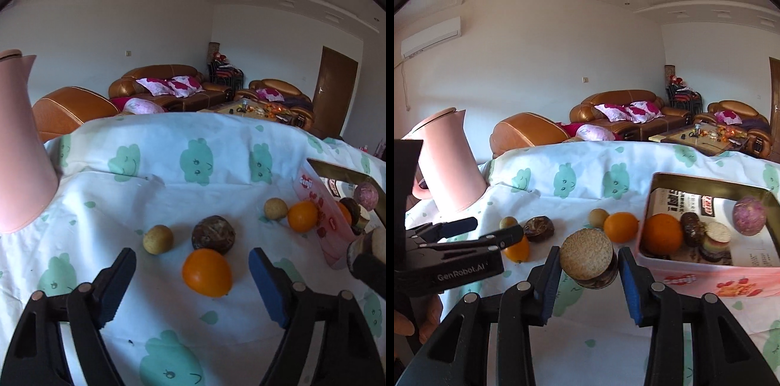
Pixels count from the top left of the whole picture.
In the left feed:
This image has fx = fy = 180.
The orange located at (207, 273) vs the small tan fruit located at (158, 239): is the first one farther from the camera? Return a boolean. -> false
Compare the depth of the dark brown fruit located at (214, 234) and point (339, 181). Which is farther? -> point (339, 181)
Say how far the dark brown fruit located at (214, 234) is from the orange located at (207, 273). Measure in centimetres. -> 3.9 cm
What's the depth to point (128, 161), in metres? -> 0.228 m
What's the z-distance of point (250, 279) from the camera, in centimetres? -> 13.8 cm
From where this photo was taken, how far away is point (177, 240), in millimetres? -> 166 mm
